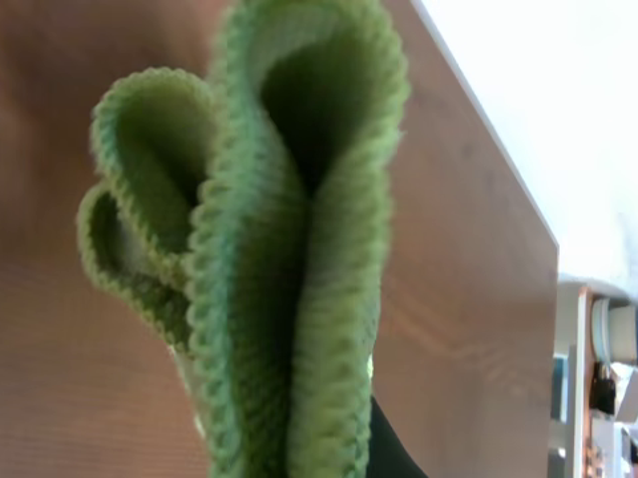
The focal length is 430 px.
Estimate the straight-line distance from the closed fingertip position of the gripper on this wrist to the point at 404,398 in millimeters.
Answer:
353

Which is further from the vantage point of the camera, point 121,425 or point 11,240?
point 121,425

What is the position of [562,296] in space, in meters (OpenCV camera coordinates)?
(0.667, 0.158, 1.179)

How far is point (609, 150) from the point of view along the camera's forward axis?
668 mm

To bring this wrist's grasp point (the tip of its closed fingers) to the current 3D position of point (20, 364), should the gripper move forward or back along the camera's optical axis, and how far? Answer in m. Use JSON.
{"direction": "forward", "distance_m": 0.082}

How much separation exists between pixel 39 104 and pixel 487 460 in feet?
2.092

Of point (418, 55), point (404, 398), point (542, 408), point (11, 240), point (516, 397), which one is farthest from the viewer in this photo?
point (542, 408)

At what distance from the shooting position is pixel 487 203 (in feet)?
2.012

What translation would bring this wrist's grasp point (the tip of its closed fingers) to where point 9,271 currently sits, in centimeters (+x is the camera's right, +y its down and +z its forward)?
(-12.6, -2.0, 8.1)

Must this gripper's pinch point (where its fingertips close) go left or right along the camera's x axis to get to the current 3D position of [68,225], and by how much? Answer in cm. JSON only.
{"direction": "left", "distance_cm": 11.2}

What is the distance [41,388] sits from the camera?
0.183 m

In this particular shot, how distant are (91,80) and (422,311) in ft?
1.181

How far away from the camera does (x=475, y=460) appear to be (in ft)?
1.798

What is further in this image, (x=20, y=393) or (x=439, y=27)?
(x=439, y=27)

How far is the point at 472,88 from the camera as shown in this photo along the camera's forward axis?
1.933 ft

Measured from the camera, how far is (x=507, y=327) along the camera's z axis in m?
0.660

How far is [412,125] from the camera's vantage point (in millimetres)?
448

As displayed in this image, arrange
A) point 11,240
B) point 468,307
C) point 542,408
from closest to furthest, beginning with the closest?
point 11,240 → point 468,307 → point 542,408

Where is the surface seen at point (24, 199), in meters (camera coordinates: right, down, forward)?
(-0.125, -0.017, 0.181)

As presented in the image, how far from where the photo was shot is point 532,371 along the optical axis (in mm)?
761

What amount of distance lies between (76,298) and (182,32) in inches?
6.11

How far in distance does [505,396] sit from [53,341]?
0.639m

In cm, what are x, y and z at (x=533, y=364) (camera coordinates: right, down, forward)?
(38.4, 22.5, 77.0)

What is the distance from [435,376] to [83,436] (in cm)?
36.4

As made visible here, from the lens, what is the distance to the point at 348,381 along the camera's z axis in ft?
0.208

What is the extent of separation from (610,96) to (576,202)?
282 mm
